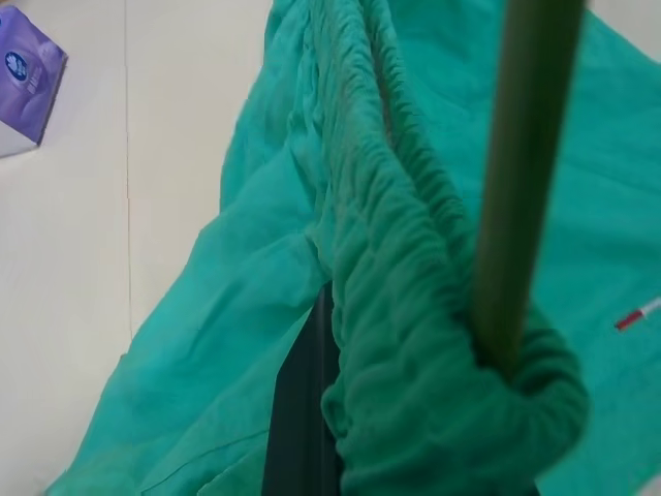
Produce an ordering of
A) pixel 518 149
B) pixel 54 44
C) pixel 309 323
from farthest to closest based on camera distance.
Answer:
pixel 54 44 → pixel 309 323 → pixel 518 149

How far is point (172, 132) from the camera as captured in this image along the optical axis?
1.073ft

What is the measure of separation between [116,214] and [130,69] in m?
0.168

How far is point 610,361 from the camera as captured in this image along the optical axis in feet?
0.537

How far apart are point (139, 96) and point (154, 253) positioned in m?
0.174

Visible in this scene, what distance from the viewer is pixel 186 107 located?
13.12 inches

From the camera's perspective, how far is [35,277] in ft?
1.026

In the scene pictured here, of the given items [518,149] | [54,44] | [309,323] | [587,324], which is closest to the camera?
[518,149]

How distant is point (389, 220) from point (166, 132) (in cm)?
31.4

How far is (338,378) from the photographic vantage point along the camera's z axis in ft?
0.213

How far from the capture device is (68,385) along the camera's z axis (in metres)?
0.256

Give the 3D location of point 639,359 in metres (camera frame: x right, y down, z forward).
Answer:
(0.126, 0.044, 0.162)

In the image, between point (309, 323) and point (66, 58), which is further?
point (66, 58)

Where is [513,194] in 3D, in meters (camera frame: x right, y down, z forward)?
(0.024, -0.007, 0.052)

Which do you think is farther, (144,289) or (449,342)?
(144,289)

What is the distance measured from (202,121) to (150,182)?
63 mm

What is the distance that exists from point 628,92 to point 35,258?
1.343 feet

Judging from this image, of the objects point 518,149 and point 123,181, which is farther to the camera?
point 123,181

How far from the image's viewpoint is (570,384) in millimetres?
59

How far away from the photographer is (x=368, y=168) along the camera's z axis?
7.0cm

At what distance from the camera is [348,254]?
70 millimetres

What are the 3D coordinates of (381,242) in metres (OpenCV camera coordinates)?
(0.009, -0.001, 0.065)

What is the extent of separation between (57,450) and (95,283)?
0.350 feet
